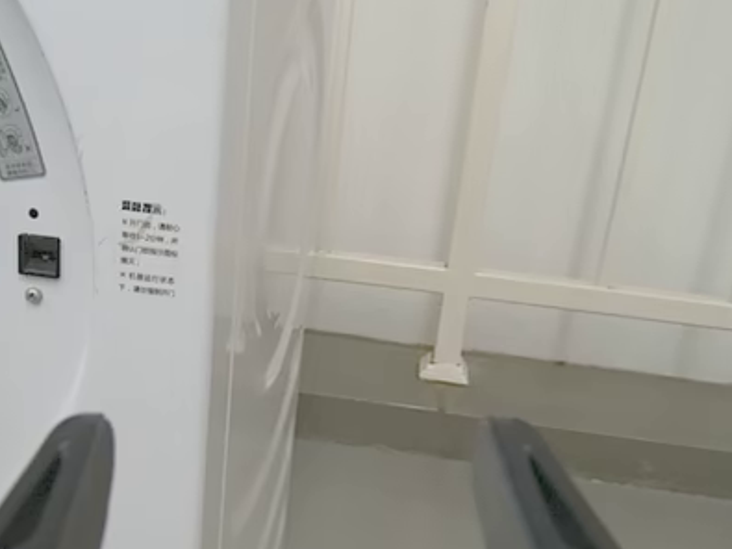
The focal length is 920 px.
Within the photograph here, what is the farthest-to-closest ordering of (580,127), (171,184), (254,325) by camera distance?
(580,127) → (254,325) → (171,184)

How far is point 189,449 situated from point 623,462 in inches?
38.15

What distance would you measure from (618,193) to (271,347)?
0.84 meters

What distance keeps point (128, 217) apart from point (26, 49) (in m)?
0.09

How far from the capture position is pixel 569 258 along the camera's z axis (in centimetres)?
147.9

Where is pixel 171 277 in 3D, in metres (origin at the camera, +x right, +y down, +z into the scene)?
(-0.095, 0.001, 0.436)

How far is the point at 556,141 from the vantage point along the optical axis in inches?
56.90

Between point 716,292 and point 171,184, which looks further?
point 716,292

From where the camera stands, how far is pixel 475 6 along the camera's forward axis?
1.39 metres

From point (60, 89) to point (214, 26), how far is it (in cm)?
7.7

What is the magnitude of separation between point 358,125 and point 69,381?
1.01m

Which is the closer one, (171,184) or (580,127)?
(171,184)

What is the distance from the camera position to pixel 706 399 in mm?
1468

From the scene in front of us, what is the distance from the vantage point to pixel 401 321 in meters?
1.53

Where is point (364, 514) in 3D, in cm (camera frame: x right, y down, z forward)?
(-0.4, 30.4, 113.5)

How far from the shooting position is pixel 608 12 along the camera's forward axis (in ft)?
4.60

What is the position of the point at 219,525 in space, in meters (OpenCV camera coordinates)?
(-0.087, 0.148, 0.519)

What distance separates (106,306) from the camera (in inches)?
17.38

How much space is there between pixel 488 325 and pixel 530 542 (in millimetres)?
1481

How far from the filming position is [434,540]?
3.625 ft

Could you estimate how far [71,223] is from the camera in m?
0.45

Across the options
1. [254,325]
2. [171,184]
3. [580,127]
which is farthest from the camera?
[580,127]
